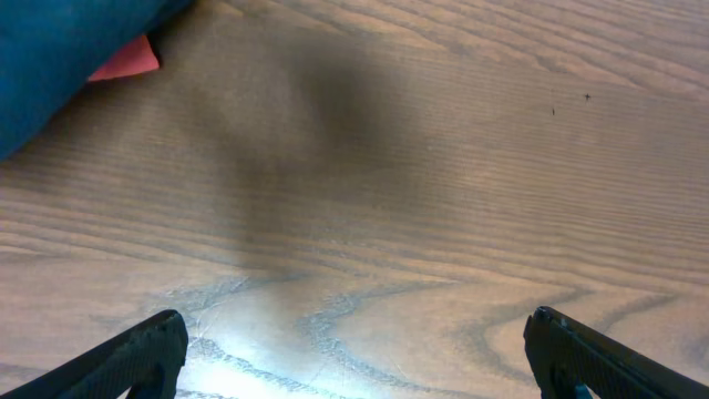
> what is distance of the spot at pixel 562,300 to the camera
0.272m
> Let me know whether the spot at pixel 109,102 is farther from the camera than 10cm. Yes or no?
yes
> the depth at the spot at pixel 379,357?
0.241m
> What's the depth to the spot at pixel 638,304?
0.285m
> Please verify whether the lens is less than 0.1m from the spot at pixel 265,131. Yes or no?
no
